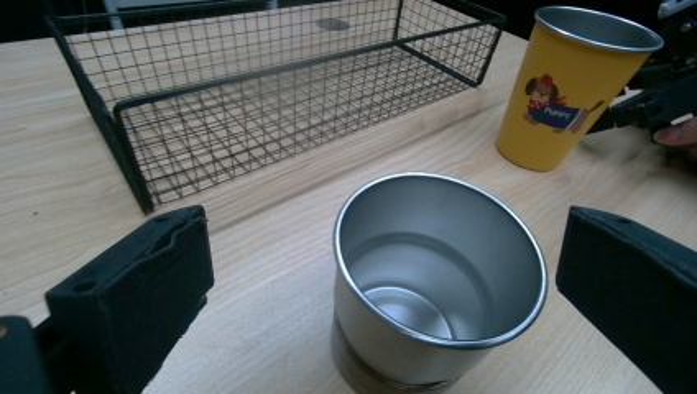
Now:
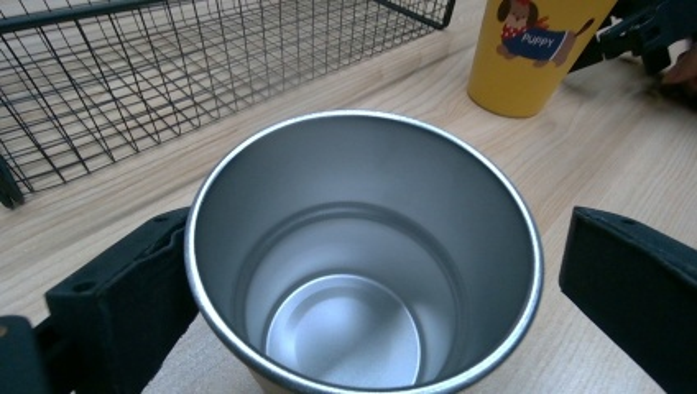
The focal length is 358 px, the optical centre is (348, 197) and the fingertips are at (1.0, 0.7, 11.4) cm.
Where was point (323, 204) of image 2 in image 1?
[395, 232]
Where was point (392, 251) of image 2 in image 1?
[438, 273]
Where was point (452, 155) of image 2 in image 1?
[491, 206]
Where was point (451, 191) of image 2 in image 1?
[487, 230]
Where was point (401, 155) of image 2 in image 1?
[454, 202]
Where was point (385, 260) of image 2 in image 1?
[432, 279]
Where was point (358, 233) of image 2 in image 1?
[415, 256]
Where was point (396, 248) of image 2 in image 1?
[442, 271]
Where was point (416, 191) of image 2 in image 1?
[462, 228]
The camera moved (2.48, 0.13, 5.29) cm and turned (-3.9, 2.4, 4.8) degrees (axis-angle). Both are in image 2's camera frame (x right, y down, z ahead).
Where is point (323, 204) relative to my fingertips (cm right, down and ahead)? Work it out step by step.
In image 1: (395, 232)
Lens distortion: small
Without the rotation = (395, 232) rotated by (3.9, -2.4, -4.8) degrees = (381, 204)
Parallax in x = 381 - 323 = 58 px
Pixels from centre = 381 - 348 = 33 px
Depth = (focal length × move right - pixels from centre × move ahead) / parallax = (358 × 2.48 - 33 × 5.29) / 58 = (887.84 - 174.57) / 58 = 713.27 / 58 = 12.3 cm
Right of the camera = (x - centre x) × depth / focal length = (323 - 348) × 12.3 / 358 = -0.9 cm
Down from the camera = (y - centre y) × depth / focal length = (204 - 197) × 12.3 / 358 = 0.2 cm
Offset = (right, down, depth) - fingertips = (-0.9, 0.2, 12.3) - (1.0, 0.7, 11.4) = (-1.9, -0.5, 0.9) cm
Between the fingers? maybe
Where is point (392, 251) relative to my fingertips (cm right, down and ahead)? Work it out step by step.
In image 1: (438, 273)
Lens distortion: small
Without the rotation = (438, 273) rotated by (3.9, -2.4, -4.8) degrees = (426, 240)
Parallax in x = 426 - 392 = 34 px
Pixels from centre = 426 - 348 = 78 px
Depth = (focal length × move right - pixels from centre × move ahead) / parallax = (358 × 2.48 - 78 × 5.29) / 34 = (887.84 - 412.62) / 34 = 475.22 / 34 = 14.0 cm
Right of the camera = (x - centre x) × depth / focal length = (392 - 348) × 14.0 / 358 = 1.7 cm
Down from the camera = (y - centre y) × depth / focal length = (251 - 197) × 14.0 / 358 = 2.1 cm
Offset = (right, down, depth) - fingertips = (1.7, 2.1, 14.0) - (1.0, 0.7, 11.4) = (0.7, 1.4, 2.6) cm
Between the fingers? no
